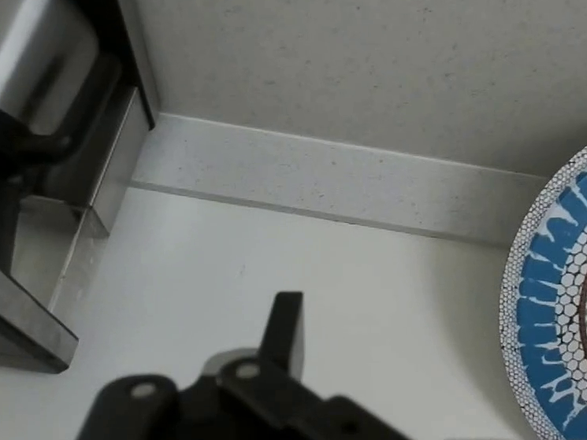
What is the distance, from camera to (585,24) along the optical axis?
0.48m

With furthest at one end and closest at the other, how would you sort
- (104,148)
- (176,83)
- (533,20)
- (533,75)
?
(176,83) → (104,148) → (533,75) → (533,20)

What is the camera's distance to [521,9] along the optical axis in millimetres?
478

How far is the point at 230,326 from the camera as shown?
646 millimetres

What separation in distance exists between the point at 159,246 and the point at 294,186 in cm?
16.9

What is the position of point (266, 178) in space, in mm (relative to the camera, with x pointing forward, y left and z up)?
(693, 31, 49)

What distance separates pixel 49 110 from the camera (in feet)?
1.71

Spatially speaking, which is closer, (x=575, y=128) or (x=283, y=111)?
(x=575, y=128)

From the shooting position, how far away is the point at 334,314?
656 millimetres

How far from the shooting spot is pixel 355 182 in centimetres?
69.3

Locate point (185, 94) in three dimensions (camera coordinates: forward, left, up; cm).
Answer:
(67.3, 12.0, 14.2)

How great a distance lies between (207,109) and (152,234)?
0.16 m

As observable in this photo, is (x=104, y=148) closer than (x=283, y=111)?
Yes

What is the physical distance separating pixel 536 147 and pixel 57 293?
1.731 feet

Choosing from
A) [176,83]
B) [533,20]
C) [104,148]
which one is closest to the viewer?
[533,20]

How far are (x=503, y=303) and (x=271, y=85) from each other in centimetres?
33.6

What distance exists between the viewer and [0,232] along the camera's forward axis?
48.6cm

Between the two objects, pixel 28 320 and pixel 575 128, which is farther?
pixel 575 128

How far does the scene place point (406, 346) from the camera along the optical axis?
2.113 ft

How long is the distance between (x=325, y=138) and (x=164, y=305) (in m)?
0.27

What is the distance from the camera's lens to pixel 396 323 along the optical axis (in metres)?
0.65

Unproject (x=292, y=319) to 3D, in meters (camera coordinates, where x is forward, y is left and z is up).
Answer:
(0.138, 0.000, -0.024)

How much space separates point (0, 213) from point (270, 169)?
0.30 metres
